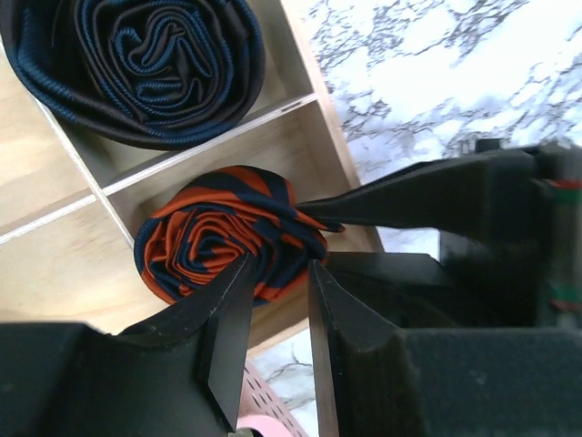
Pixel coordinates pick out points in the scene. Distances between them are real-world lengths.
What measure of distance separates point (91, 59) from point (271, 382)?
232mm

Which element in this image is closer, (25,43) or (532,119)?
(25,43)

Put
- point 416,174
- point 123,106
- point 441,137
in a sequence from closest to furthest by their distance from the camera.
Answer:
point 416,174 < point 123,106 < point 441,137

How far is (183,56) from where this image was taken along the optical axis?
15.3cm

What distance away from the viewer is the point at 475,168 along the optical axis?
0.092m

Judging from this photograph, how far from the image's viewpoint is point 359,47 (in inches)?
8.50

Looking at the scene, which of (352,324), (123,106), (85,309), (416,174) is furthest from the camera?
(85,309)

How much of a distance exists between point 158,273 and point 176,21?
4.25 inches

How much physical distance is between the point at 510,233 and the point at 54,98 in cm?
15.4

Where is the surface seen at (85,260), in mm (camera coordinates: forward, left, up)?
(204, 120, -22)

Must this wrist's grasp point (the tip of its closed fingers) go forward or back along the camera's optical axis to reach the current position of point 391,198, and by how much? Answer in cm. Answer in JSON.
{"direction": "back", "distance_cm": 2.3}

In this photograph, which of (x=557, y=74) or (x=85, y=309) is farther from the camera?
(x=557, y=74)

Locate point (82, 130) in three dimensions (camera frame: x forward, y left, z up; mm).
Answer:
(165, 99, 43)

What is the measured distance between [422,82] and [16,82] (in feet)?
0.751

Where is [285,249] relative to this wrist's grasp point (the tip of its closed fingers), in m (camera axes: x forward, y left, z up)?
(0.009, -0.003, 0.007)

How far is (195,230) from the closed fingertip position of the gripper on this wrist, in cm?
3.8

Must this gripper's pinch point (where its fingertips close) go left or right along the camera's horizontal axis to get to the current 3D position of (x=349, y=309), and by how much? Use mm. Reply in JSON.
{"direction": "right", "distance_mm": 20}

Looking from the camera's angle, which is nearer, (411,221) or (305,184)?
(411,221)

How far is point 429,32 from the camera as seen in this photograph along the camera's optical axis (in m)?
0.225

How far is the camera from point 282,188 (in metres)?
0.167

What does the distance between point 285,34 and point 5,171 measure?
158mm

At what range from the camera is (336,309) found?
0.089 meters

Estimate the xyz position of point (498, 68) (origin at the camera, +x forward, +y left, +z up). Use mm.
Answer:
(245, -143, 107)

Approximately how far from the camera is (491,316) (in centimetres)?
11.3

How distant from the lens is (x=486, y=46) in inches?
9.37

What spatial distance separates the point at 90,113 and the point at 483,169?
135 mm

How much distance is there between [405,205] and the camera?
0.398ft
